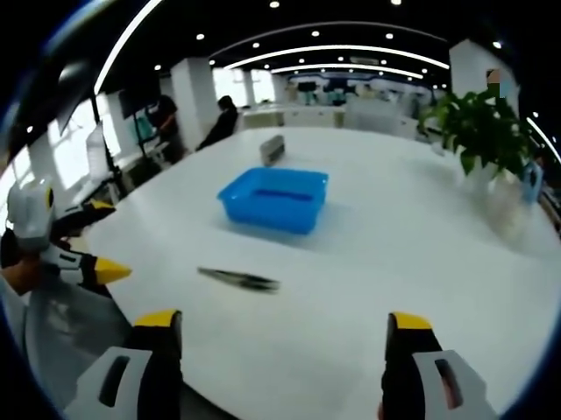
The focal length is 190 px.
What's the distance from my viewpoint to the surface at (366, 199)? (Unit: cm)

34.6 centimetres.

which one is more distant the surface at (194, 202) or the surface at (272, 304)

The surface at (194, 202).

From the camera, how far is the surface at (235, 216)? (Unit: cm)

32.6 centimetres.

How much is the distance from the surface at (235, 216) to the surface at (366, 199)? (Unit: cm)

25.7 centimetres.

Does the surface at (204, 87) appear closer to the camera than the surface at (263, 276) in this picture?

No.

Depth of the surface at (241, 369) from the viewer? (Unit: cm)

14.1 centimetres.

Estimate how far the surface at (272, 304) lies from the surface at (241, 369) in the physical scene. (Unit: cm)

8.5 centimetres.

